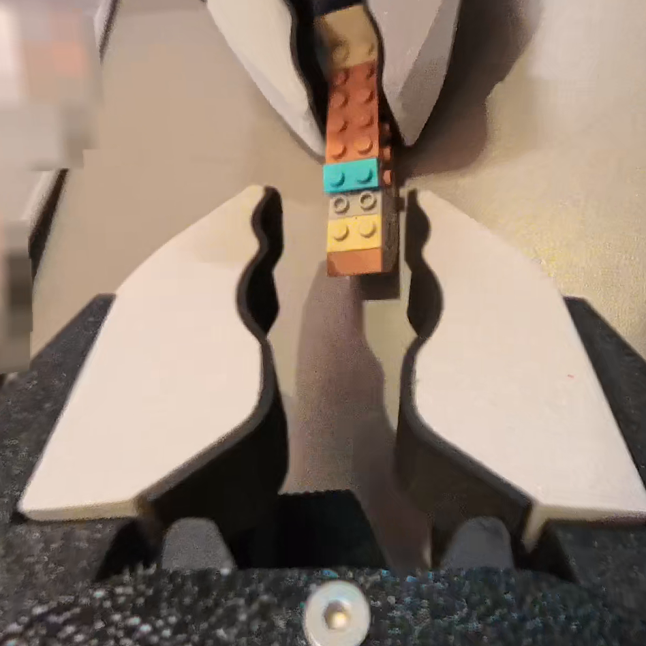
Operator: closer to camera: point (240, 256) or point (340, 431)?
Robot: Point (240, 256).
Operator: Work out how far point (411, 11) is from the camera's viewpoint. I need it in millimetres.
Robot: 128 millimeters.
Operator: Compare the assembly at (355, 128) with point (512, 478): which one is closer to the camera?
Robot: Point (512, 478).
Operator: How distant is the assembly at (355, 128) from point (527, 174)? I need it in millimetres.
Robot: 51 millimeters.
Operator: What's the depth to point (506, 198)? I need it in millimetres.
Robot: 150 millimeters.
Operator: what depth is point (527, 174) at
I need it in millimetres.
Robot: 149 millimeters.
